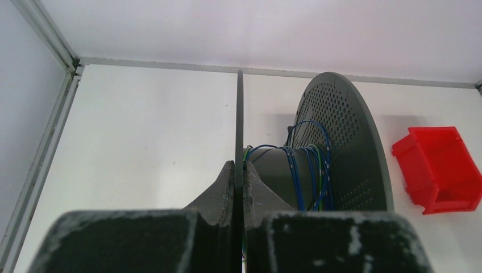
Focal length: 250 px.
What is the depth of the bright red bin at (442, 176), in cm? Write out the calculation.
True size ≈ 18.6 cm
Edges: (423, 127), (454, 211)
Size in the image = √((454 − 423)² + (211 − 127)²) = 90 px
Distance from the camera = focal length × true size / size in the image = 250 × 18.6 / 90 = 51.7 cm
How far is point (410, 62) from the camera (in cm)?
66.1
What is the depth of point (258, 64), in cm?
65.7
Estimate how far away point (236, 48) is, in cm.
60.7
